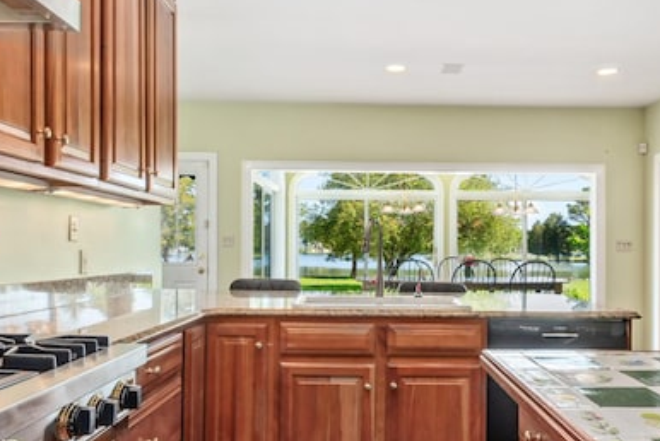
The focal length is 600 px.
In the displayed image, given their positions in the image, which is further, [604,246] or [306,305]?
[604,246]

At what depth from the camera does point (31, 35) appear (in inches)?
69.1

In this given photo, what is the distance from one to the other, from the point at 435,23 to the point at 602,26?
1001 millimetres

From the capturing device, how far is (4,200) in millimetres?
2285

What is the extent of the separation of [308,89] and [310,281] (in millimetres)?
3494

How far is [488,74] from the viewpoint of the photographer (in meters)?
4.59

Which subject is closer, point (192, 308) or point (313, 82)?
point (192, 308)

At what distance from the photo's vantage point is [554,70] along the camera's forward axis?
444 centimetres

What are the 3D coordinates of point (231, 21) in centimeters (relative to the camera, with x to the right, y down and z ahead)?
(-57, -118, 368)

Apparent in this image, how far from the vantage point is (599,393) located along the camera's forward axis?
1.13 metres

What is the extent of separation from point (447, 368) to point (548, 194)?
17.0 feet

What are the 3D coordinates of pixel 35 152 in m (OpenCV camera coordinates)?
(-0.82, -0.19, 1.78)

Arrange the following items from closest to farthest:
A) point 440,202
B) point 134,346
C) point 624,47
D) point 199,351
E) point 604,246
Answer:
point 134,346 → point 199,351 → point 624,47 → point 604,246 → point 440,202

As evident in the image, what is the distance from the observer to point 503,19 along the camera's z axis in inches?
136

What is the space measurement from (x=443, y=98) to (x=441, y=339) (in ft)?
10.8

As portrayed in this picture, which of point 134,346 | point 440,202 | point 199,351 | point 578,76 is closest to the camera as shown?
point 134,346

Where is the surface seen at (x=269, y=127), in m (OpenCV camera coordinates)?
(-0.56, -0.88, 5.80)

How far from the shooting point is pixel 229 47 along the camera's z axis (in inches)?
164

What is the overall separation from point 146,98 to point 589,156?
176 inches

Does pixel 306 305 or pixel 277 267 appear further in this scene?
pixel 277 267

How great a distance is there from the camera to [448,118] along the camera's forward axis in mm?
5723

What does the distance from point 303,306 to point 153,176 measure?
2.80ft

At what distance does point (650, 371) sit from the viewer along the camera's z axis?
1.33m
